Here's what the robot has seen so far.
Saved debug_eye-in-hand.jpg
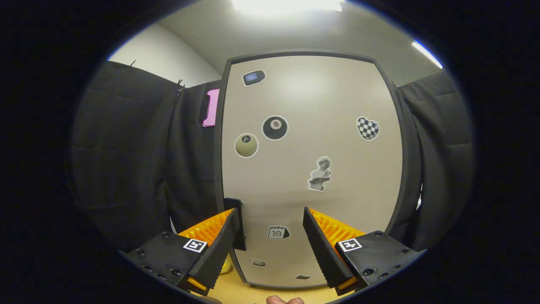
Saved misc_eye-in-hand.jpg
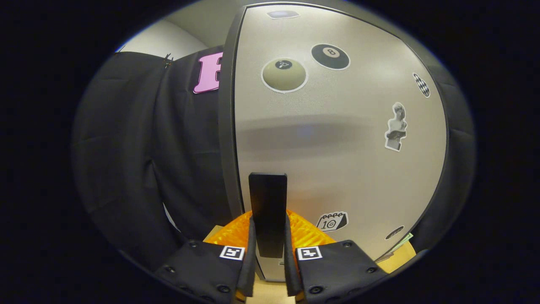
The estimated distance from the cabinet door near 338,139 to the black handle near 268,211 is 9.6 cm.
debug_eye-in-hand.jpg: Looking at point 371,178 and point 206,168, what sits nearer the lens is point 371,178.
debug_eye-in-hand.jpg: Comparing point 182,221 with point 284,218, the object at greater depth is point 182,221.
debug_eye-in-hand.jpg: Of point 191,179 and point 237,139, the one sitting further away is point 191,179.
